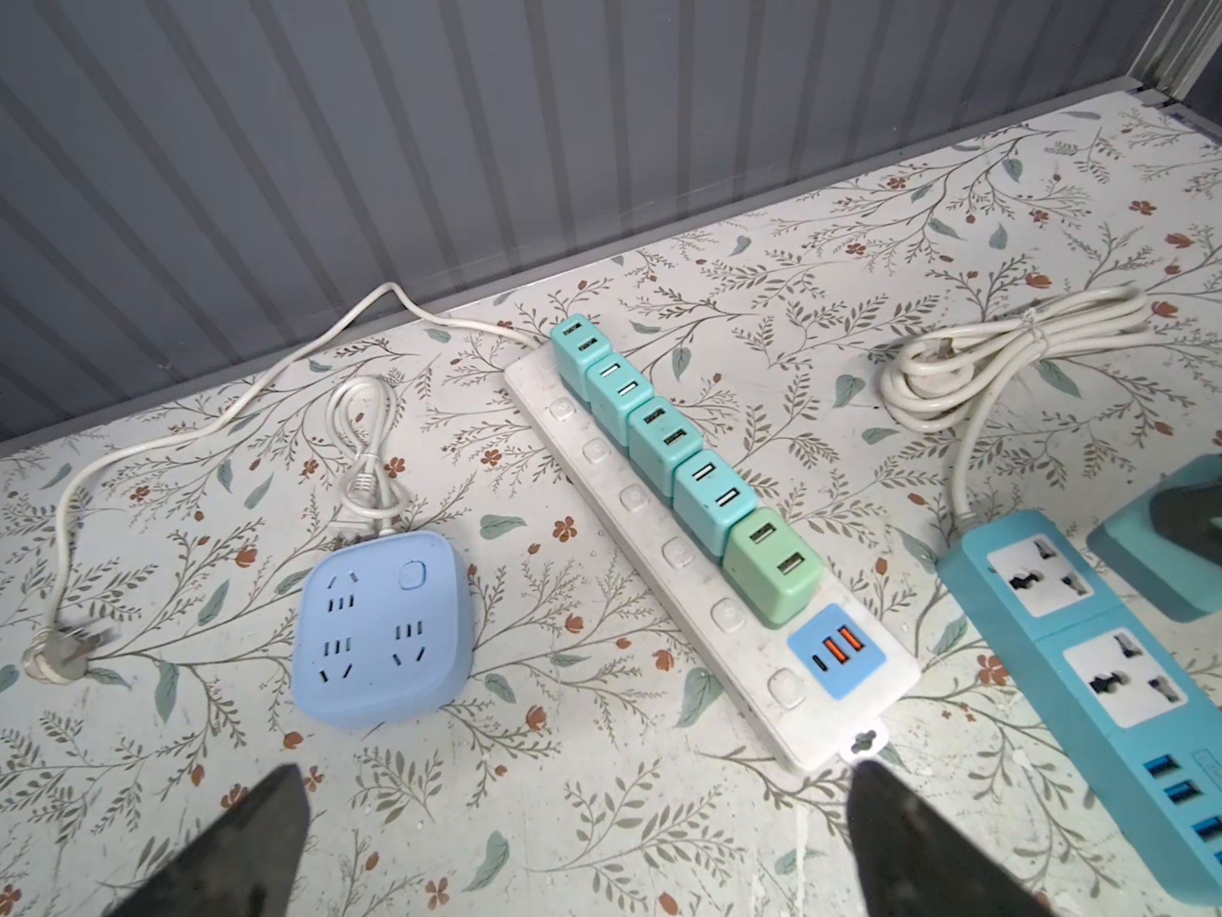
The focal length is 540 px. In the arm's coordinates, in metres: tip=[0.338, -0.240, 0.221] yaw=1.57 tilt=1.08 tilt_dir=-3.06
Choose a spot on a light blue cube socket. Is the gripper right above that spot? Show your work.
Light blue cube socket: pixel (712, 495)
Spot straight below the gripper: (636, 854)
Offset right in the picture ≈ 0.051 m
Offset up in the picture ≈ 0.138 m
Picture right, in the arm's axes = (cos(yaw), sin(yaw)) = (cos(1.57), sin(1.57)) = (0.001, 1.000)
Picture up, in the arm's axes = (-sin(yaw), cos(yaw)) = (-1.000, 0.001)
Move = offset right × picture right + offset up × picture up = 0.051 × (0.001, 1.000) + 0.138 × (-1.000, 0.001) = (-0.138, 0.051) m
Target = tip + move = (0.338, -0.240) + (-0.138, 0.051) = (0.200, -0.189) m
Length of the move = √((-0.138)² + 0.051²) = 0.147 m
Lined up (within 0.02 m)? 0.147 ≥ 0.02, so no
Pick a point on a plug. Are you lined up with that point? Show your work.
Plug: pixel (771, 566)
Spot straight below the gripper: (636, 854)
Offset right in the picture ≈ 0.072 m
Offset up in the picture ≈ 0.099 m
Picture right, in the arm's axes = (cos(yaw), sin(yaw)) = (cos(1.57), sin(1.57)) = (0.001, 1.000)
Picture up, in the arm's axes = (-sin(yaw), cos(yaw)) = (-1.000, 0.001)
Move = offset right × picture right + offset up × picture up = 0.072 × (0.001, 1.000) + 0.099 × (-1.000, 0.001) = (-0.099, 0.072) m
Target = tip + move = (0.338, -0.240) + (-0.099, 0.072) = (0.239, -0.168) m
Length of the move = √((-0.099)² + 0.072²) = 0.122 m
Lined up (within 0.02 m)? 0.122 ≥ 0.02, so no
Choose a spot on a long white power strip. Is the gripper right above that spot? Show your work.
Long white power strip: pixel (813, 727)
Spot straight below the gripper: (636, 854)
Offset right in the picture ≈ 0.087 m
Offset up in the picture ≈ 0.044 m
Picture right, in the arm's axes = (cos(yaw), sin(yaw)) = (cos(1.57), sin(1.57)) = (0.001, 1.000)
Picture up, in the arm's axes = (-sin(yaw), cos(yaw)) = (-1.000, 0.001)
Move = offset right × picture right + offset up × picture up = 0.087 × (0.001, 1.000) + 0.044 × (-1.000, 0.001) = (-0.044, 0.087) m
Target = tip + move = (0.338, -0.240) + (-0.044, 0.087) = (0.294, -0.153) m
Length of the move = √((-0.044)² + 0.087²) = 0.097 m
Lined up (within 0.02 m)? 0.097 ≥ 0.02, so no
